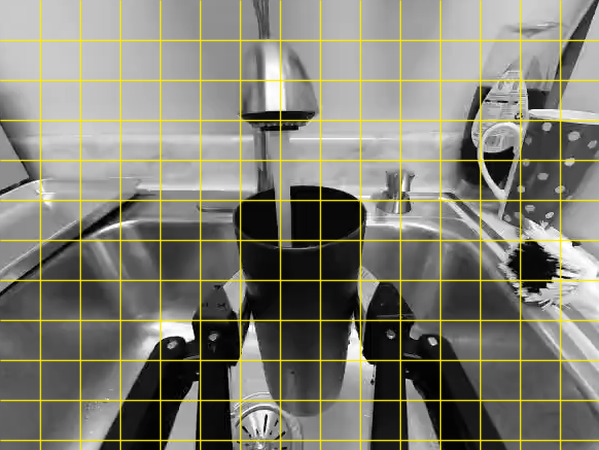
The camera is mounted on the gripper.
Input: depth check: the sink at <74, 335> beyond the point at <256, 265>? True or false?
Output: true
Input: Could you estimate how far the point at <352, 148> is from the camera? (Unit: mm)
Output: The camera is 437 millimetres from the point at <352, 148>.
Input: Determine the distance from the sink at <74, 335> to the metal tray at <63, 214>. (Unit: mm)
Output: I'd say 214 millimetres.
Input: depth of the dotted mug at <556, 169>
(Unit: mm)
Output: Roughly 281 millimetres from the viewpoint.
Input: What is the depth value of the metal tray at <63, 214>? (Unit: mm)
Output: 410 millimetres or so.
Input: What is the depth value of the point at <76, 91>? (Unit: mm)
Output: About 433 millimetres.
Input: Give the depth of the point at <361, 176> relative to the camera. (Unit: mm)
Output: Its depth is about 458 millimetres.
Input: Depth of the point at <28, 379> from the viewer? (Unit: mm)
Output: Roughly 261 millimetres from the viewpoint.
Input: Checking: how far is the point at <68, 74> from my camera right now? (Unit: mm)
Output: Somewhere near 420 millimetres.
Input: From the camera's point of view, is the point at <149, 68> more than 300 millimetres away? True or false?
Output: true
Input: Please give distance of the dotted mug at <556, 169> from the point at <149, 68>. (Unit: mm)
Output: About 600 millimetres.
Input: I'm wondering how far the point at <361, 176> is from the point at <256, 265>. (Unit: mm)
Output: Roughly 383 millimetres in a straight line.
